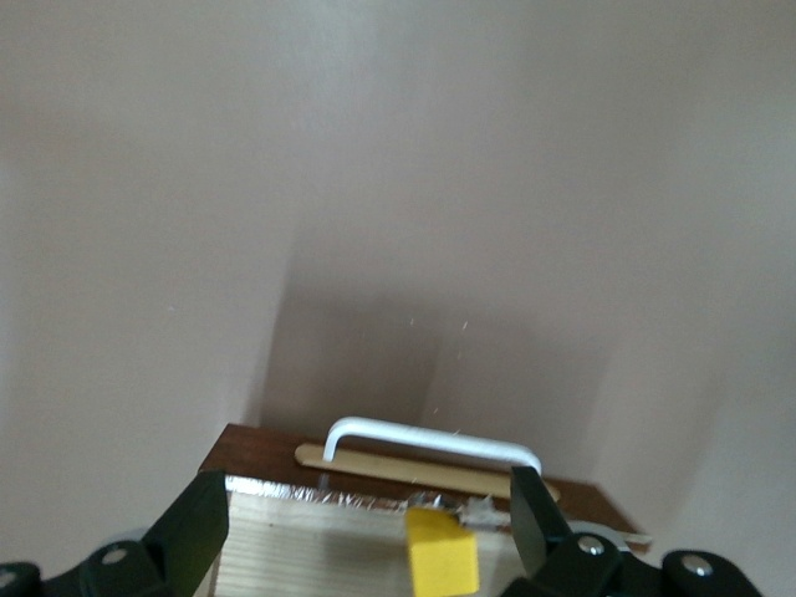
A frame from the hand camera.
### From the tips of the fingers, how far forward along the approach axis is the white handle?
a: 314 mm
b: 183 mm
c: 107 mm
b

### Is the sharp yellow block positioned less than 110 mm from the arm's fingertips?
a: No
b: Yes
a

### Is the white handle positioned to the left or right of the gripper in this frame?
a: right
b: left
b

